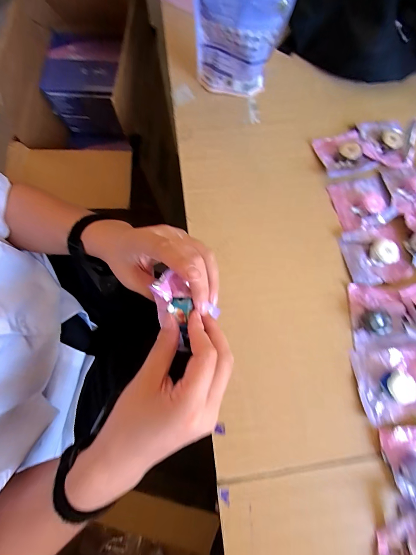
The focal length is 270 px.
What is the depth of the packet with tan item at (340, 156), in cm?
42.6
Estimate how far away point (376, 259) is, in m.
0.376
